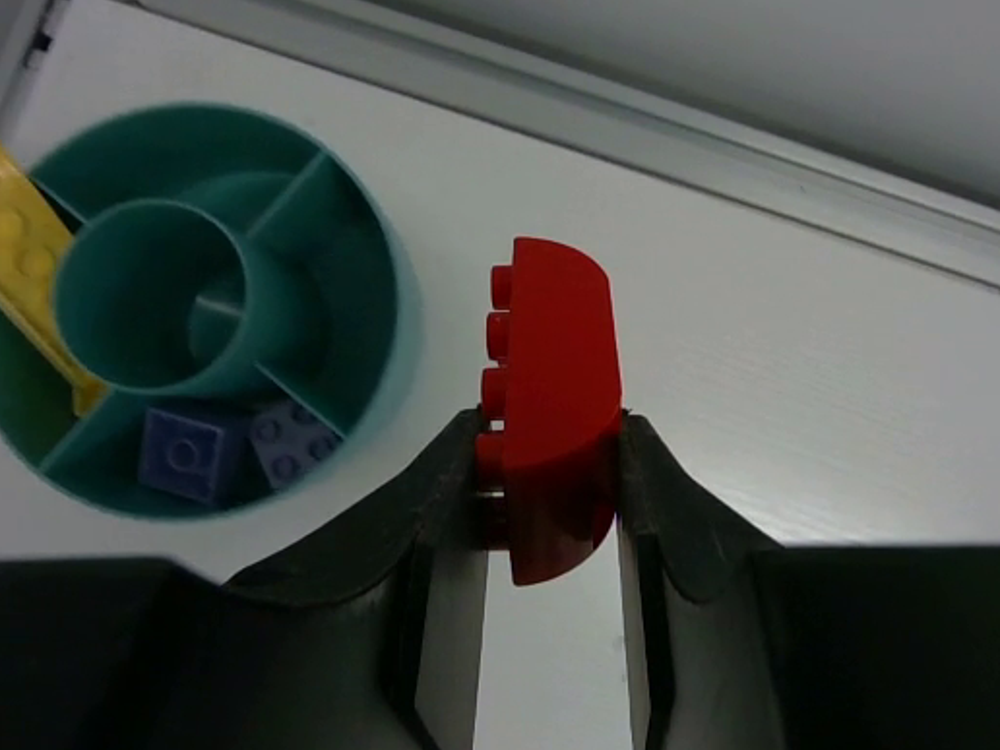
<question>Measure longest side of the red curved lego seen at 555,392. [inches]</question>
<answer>Approx. 2.7 in.</answer>
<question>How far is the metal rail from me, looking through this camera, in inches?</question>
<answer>Approx. 15.7 in.</answer>
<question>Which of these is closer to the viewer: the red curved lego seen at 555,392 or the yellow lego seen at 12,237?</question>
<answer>The red curved lego.</answer>
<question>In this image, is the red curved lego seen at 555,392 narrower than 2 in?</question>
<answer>Yes.</answer>
